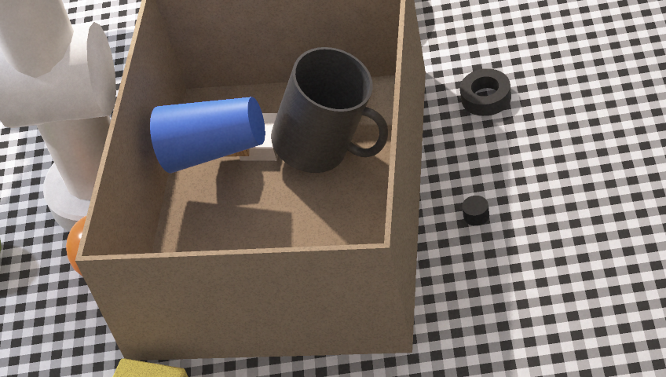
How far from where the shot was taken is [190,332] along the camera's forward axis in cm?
133.9

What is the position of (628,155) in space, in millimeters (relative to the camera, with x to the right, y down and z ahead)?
(322, -36, 1457)

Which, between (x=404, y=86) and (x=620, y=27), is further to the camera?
(x=620, y=27)

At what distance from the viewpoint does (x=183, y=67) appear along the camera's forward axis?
1.613 meters

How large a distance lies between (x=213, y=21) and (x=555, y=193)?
44.3cm

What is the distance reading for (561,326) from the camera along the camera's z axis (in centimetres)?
132.7

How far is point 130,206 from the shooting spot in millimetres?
1413

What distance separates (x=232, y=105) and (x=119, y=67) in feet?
1.051

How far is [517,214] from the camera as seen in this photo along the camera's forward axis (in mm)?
1429

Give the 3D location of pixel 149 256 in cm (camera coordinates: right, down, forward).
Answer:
(-17.2, 6.4, 125.1)

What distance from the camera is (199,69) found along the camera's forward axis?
1614 millimetres

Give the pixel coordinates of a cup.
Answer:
(205, 131)

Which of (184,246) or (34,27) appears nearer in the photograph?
(34,27)

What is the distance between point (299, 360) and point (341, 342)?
51mm

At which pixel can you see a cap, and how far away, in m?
(475,210), 1.419 m

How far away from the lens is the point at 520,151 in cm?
148.7

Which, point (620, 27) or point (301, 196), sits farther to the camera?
point (620, 27)

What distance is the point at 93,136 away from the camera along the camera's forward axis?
1.437 metres

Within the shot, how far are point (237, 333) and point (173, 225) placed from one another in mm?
211
